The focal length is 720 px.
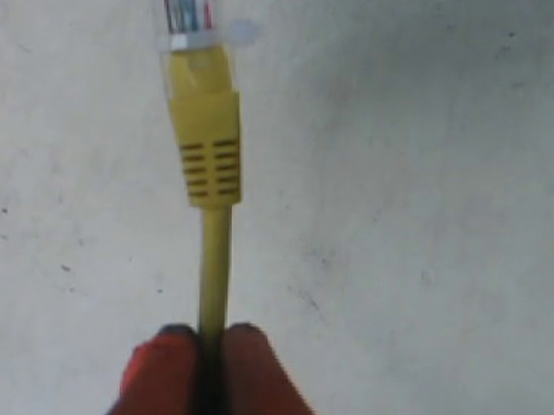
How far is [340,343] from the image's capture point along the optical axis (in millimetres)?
194

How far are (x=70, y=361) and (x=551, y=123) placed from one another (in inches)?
5.52

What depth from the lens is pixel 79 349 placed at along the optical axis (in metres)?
0.196

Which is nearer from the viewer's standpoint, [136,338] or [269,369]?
[269,369]

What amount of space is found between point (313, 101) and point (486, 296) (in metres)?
0.066

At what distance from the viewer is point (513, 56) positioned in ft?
0.625

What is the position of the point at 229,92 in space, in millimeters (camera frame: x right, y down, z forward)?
(-7, -17, 109)

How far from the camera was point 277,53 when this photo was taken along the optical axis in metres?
0.192

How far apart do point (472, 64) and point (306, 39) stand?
42 millimetres

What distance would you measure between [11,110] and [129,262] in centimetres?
5.4

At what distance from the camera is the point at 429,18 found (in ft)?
0.626

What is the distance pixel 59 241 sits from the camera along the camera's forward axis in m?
0.196

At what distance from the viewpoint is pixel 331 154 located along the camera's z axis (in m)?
0.192

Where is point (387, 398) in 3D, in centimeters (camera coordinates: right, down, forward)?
(2.8, 4.9, 19.4)

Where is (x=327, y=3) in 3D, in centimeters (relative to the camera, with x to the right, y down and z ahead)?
(1.3, -5.3, 19.1)

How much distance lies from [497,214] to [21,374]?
13.3cm

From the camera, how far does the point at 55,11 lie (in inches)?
7.64

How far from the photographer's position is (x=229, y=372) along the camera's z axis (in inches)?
3.86

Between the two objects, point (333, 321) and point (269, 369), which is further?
point (333, 321)

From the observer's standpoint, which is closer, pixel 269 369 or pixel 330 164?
pixel 269 369

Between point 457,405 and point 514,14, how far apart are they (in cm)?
10.0
